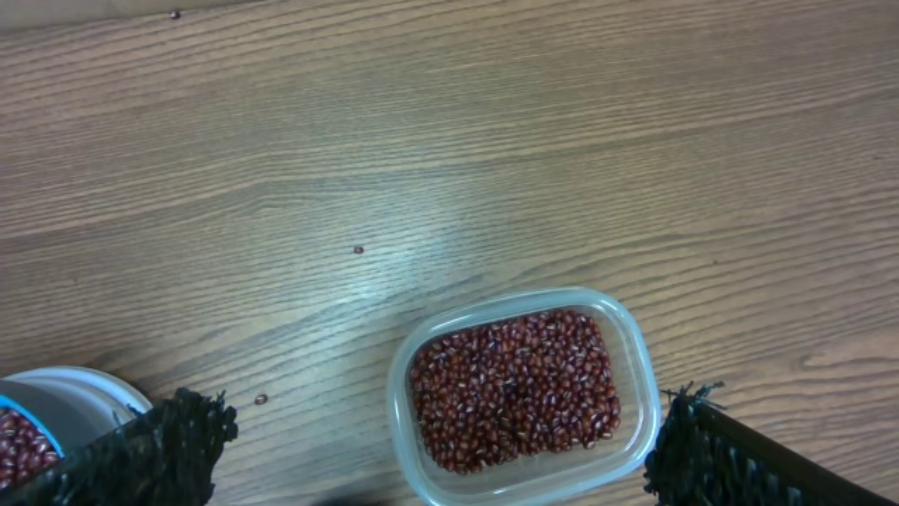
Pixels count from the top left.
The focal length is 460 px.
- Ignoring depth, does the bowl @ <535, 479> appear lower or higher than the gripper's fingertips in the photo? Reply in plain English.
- In the photo, the bowl @ <535, 479> appears lower than the gripper's fingertips.
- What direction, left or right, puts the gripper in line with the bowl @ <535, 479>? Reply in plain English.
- I'm going with right.
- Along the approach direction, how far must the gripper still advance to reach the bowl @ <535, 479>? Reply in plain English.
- 11.9 cm more.
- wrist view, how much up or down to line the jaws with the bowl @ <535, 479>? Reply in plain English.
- Looks like 16.7 cm down.
